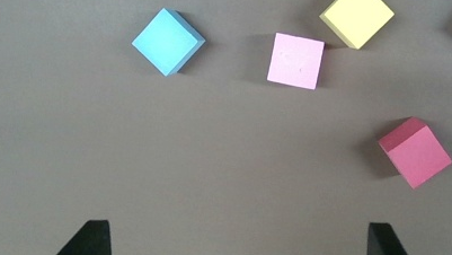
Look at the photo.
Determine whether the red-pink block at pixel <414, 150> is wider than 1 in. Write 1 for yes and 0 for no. 1
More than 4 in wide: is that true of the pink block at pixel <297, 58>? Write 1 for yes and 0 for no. 0
